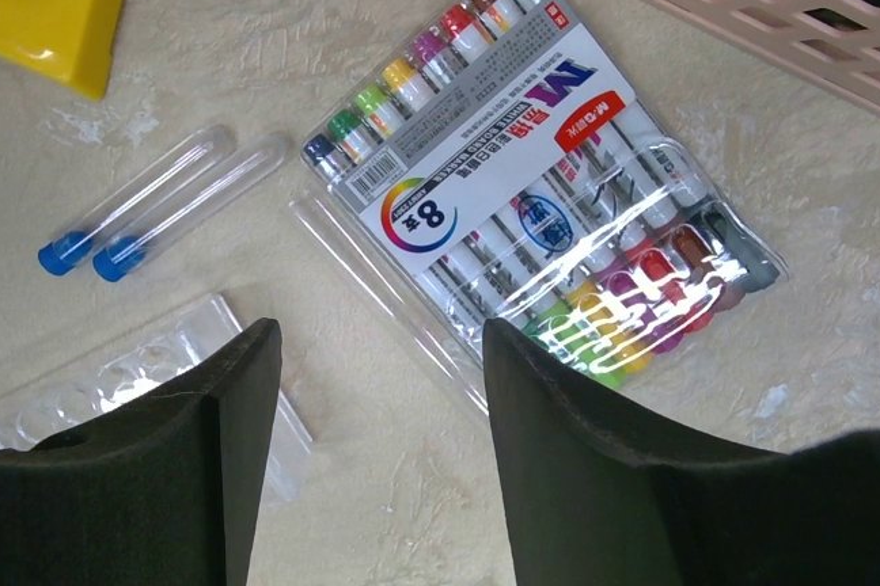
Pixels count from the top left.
(1) How wide is the marker pack at 518,206 from the gripper's point of view? In cm, please.
Solution: 14.1
(2) At what distance from the camera does the marker pack at 518,206 appear? In cm, please.
Solution: 19.8
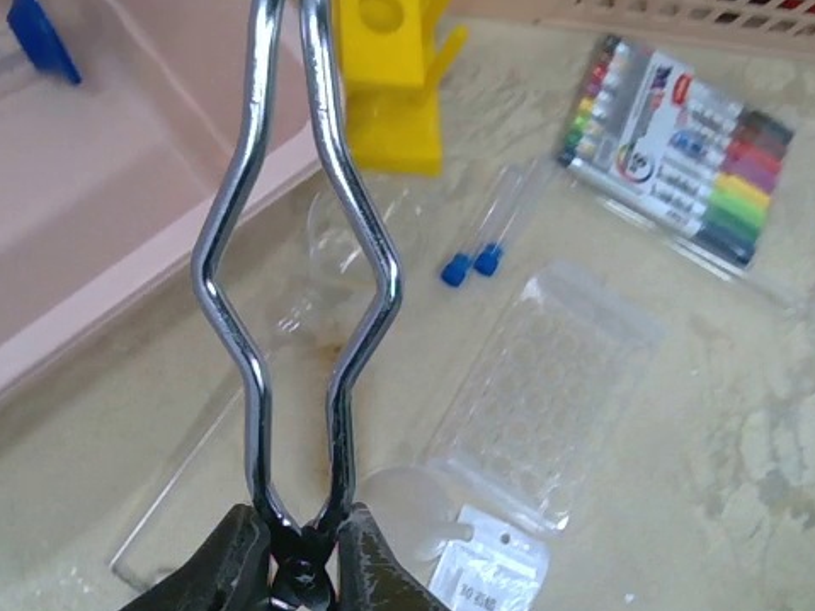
(3) At what distance from the camera does the marker pack appear? In cm, please.
Solution: 45.1
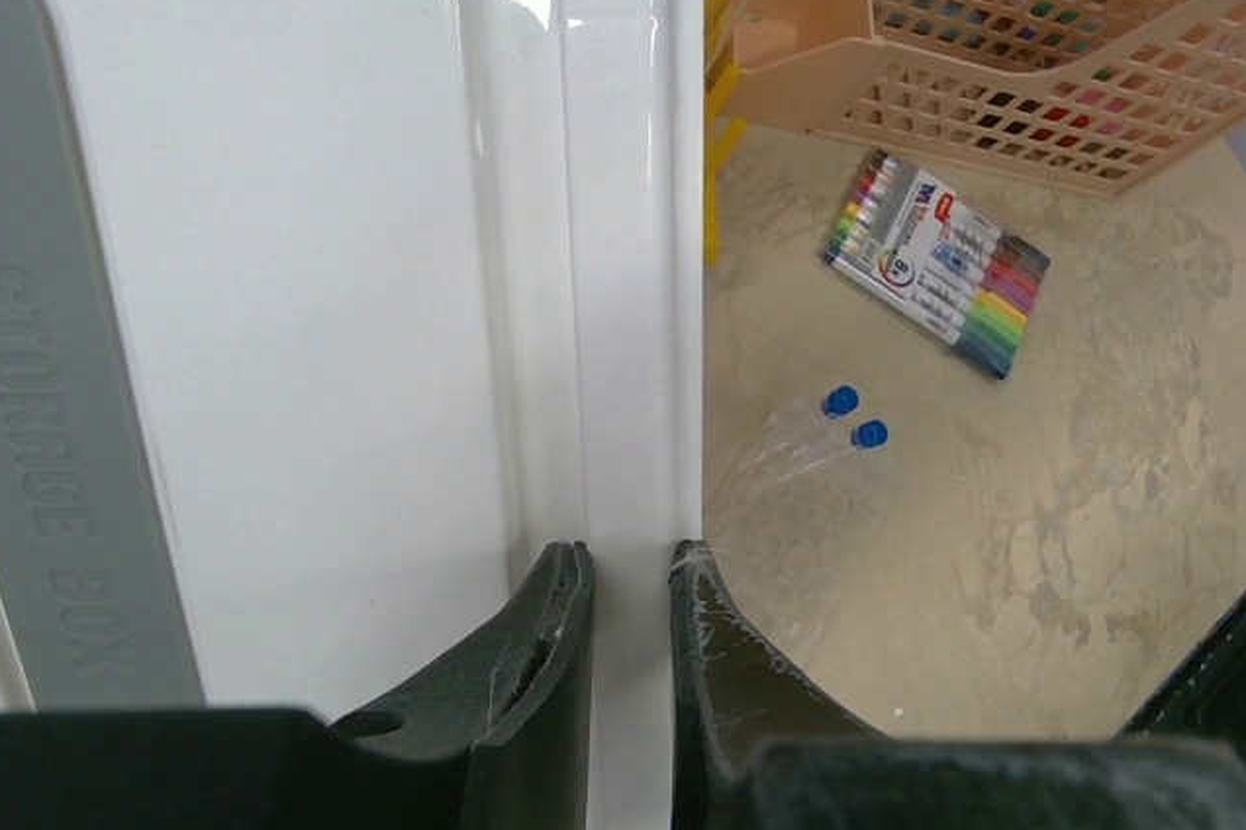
(4) At what distance from the camera does the marker pack appear? In cm, please.
Solution: 52.5
